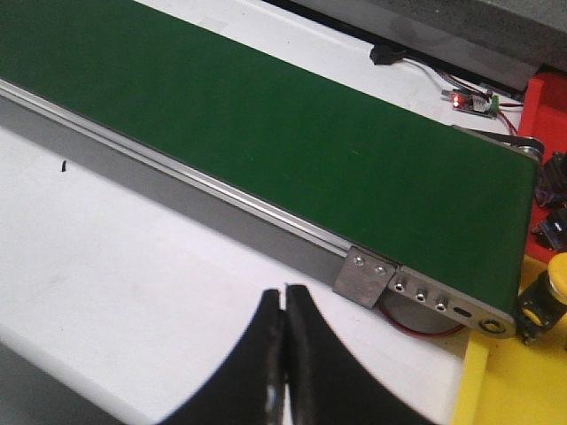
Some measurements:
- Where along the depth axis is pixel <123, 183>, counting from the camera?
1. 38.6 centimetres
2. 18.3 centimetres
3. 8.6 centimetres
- 1.
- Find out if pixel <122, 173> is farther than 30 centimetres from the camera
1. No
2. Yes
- 2.
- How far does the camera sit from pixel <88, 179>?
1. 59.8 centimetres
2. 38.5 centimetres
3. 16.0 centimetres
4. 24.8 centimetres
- 2.
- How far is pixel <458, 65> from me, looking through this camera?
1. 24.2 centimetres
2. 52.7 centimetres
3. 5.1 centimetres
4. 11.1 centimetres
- 2.
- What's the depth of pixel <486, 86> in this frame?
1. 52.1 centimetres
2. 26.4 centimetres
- 1.
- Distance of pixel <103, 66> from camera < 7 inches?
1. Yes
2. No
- 2.
